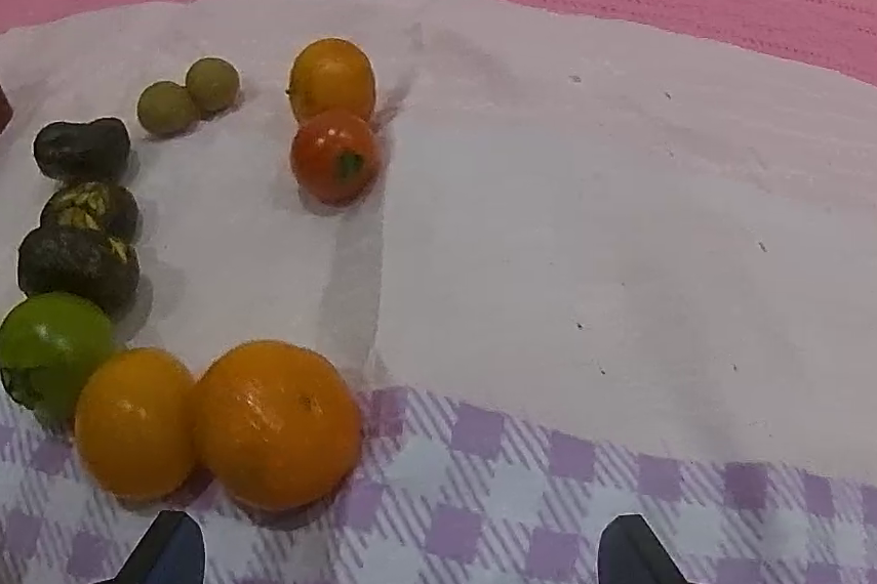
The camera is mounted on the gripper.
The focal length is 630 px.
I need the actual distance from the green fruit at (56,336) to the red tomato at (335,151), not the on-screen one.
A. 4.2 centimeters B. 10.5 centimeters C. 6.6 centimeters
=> B
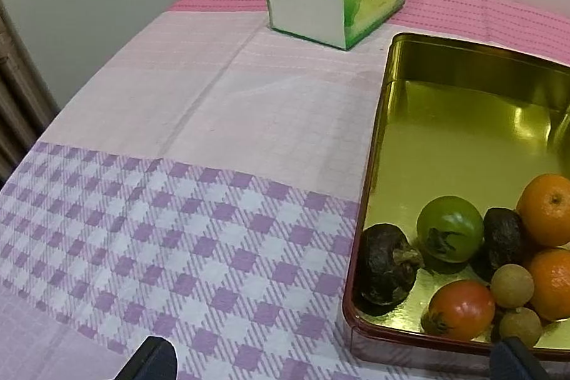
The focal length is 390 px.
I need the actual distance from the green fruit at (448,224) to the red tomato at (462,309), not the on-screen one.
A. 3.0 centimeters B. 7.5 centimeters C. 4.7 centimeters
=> C
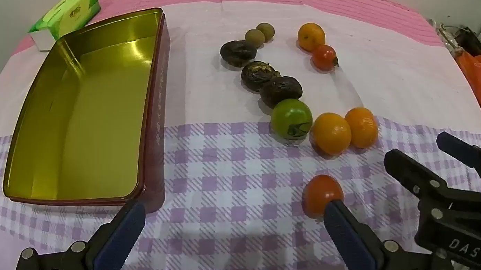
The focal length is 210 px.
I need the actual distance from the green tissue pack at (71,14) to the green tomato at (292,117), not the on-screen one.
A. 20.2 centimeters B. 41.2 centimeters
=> B
